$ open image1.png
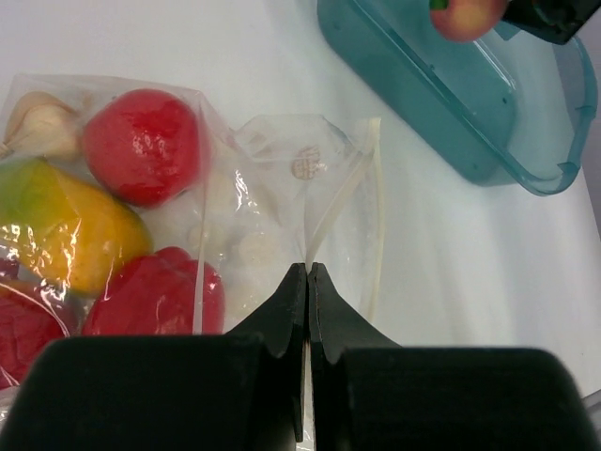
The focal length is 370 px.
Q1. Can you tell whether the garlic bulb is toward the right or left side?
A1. left

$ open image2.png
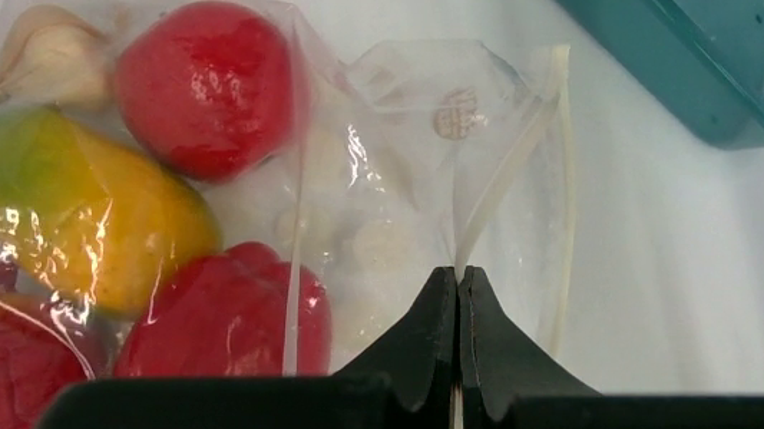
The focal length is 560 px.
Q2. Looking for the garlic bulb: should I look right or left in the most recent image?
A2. left

